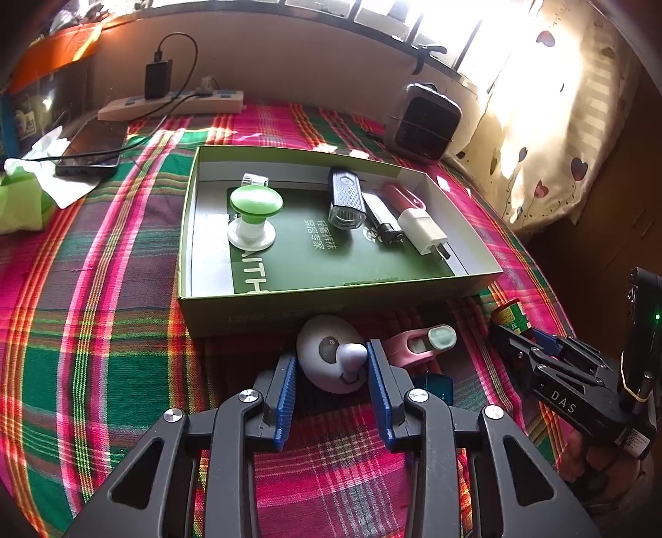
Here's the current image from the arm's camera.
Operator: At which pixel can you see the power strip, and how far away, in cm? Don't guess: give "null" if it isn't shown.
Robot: (174, 106), 26.6 cm
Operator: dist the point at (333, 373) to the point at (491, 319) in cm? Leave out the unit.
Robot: 16.3
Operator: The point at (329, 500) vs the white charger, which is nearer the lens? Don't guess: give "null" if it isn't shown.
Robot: point at (329, 500)
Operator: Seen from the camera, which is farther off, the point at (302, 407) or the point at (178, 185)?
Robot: point at (178, 185)
